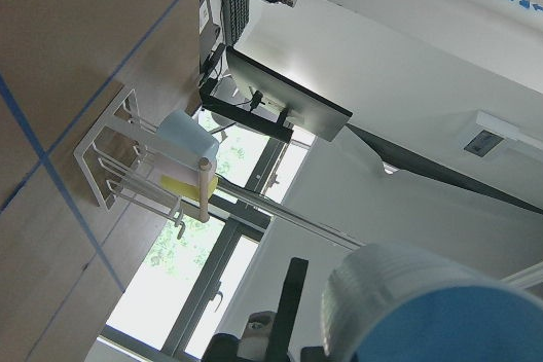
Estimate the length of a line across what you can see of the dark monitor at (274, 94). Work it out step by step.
Physical size ≈ 31.7 cm
Edges: (228, 69), (339, 129)
Size in pixels = sqrt((339 - 228)^2 + (129 - 69)^2) = 126 px
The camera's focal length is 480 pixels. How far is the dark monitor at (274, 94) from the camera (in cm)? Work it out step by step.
Distance = focal length * physical size / size in pixels = 480 * 31.7 / 126 = 120.8 cm
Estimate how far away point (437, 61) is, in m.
2.428
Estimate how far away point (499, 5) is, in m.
2.411
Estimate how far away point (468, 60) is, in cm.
236.1
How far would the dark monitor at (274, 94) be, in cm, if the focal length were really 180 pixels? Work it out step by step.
Distance = focal length * physical size / size in pixels = 180 * 31.7 / 126 = 45.3 cm
